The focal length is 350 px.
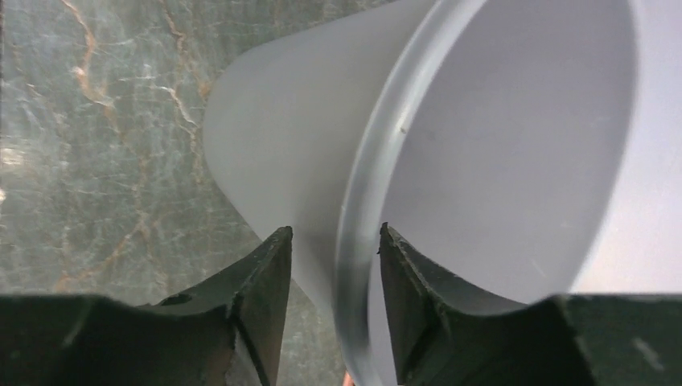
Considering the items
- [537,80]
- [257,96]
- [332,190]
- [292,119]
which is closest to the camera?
[332,190]

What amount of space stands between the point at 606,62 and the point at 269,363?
24.9 cm

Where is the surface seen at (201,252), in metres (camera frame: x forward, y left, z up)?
(0.363, 0.144, -0.061)

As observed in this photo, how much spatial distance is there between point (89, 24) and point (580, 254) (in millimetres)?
406

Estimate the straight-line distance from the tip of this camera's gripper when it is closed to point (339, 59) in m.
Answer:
0.077

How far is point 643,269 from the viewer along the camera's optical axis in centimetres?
53.1

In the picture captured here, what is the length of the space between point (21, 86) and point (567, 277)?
422mm

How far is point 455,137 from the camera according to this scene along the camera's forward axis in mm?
322

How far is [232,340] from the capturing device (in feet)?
0.225

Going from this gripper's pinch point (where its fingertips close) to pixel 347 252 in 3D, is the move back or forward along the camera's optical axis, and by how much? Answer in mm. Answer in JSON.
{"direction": "back", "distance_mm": 37}

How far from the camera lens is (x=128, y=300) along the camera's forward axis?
0.333m

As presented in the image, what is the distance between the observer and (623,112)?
0.742ft

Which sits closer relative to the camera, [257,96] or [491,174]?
[257,96]

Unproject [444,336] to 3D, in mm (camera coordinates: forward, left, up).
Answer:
(62, -19, -26)

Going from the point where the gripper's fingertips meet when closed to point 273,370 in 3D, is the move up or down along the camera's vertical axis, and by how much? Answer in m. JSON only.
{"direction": "down", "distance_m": 0.039}

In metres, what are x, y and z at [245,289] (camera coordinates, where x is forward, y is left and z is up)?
(0.082, 0.022, -0.022)

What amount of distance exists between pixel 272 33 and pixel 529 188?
0.276m

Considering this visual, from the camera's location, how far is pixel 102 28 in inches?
10.41

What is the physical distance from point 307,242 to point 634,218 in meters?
0.615

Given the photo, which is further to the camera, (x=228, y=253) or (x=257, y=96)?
(x=228, y=253)

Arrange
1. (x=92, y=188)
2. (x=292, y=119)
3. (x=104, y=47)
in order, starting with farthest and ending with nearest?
(x=92, y=188)
(x=104, y=47)
(x=292, y=119)

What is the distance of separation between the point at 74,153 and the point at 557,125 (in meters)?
0.375

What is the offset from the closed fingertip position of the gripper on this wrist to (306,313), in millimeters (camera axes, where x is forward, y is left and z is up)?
(326, 44, -146)

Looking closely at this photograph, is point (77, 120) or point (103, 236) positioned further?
point (103, 236)

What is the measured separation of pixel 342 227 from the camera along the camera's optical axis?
0.364ft

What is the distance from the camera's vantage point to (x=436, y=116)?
32.9 centimetres

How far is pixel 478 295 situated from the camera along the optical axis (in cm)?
7.7
